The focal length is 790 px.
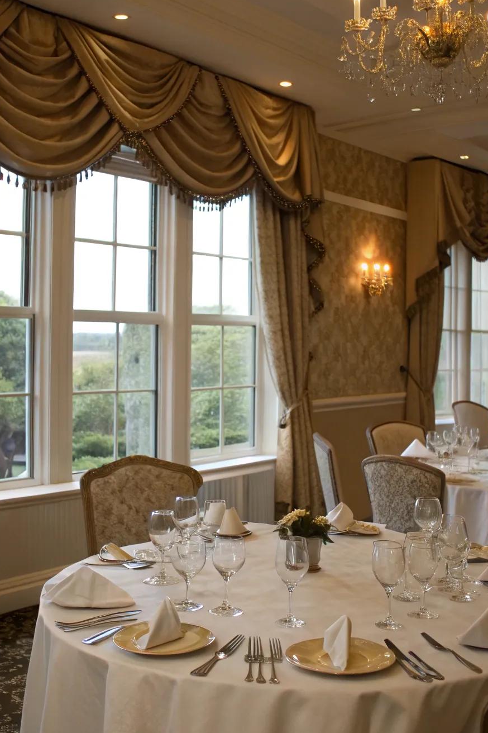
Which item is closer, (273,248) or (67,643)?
(67,643)

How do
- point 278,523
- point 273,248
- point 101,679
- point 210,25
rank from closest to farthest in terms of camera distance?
point 101,679 → point 278,523 → point 210,25 → point 273,248

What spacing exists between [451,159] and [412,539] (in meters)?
6.48

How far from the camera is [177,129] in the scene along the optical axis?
4847 millimetres

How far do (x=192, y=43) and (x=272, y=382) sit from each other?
2.52 m

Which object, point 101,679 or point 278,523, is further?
point 278,523

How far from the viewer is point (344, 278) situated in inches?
265

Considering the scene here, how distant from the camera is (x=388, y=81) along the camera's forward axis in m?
3.61

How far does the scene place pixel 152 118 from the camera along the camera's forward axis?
4598 millimetres

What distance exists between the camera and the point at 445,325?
335 inches

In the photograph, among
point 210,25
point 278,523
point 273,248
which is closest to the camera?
point 278,523

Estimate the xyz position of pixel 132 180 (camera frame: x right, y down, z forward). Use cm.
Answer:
(-71, -119, 507)

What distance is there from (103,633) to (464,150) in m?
6.65

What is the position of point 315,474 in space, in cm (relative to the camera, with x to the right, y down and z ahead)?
(54, 82, 605)

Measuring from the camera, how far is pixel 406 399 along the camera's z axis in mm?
7667

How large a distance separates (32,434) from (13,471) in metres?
0.22

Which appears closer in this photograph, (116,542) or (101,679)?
(101,679)

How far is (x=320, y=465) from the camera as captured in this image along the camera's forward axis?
4.05m

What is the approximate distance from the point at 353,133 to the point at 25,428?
11.9 feet

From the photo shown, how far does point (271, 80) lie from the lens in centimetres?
528

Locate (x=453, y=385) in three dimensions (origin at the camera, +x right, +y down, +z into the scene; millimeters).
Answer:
(2296, 211, 8698)

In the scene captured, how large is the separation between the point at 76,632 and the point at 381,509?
2.19 meters

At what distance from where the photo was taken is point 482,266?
931 cm
